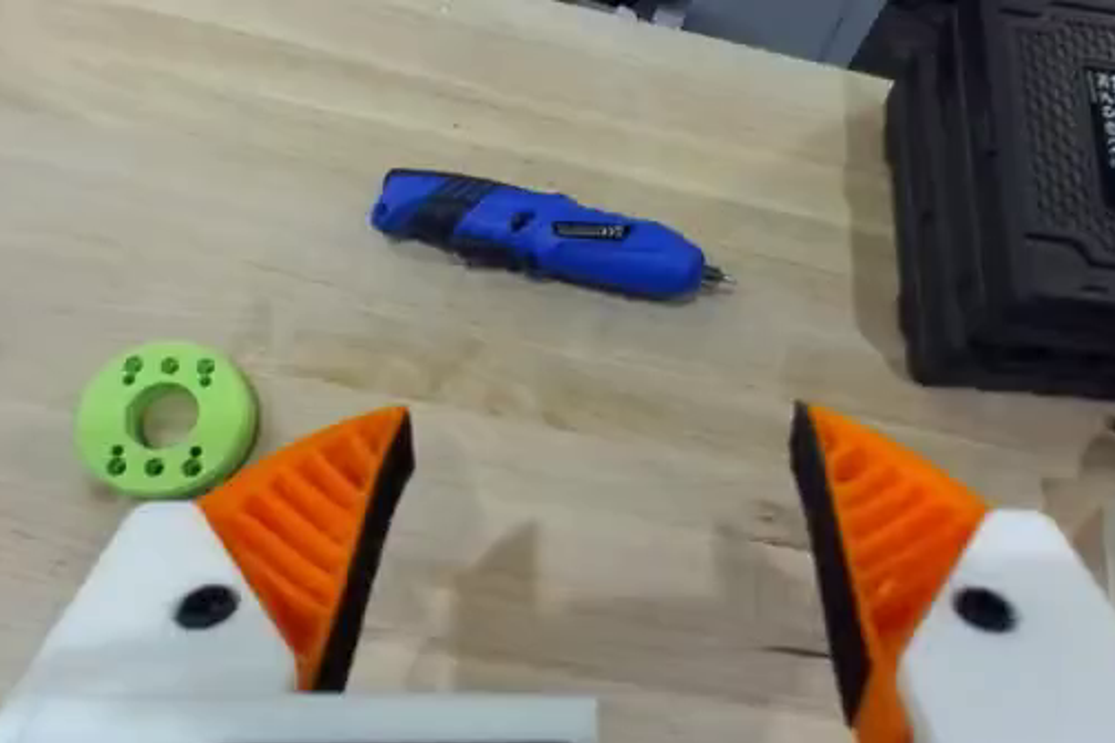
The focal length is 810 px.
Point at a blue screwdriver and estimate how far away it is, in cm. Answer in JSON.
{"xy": [512, 228], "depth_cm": 48.8}
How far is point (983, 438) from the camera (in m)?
0.53
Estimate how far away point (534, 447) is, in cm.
48.9
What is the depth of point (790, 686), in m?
0.47
